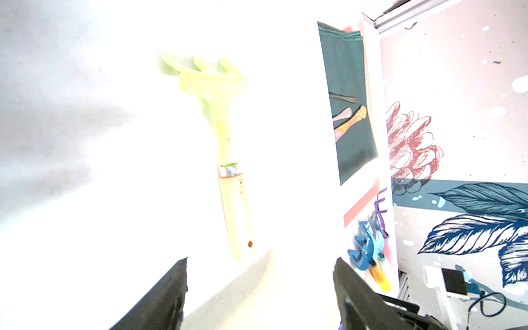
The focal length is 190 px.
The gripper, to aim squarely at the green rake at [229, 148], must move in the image up.
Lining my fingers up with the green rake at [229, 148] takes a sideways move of 1.1 inches left.
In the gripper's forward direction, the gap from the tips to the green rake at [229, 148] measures 3.5 inches.
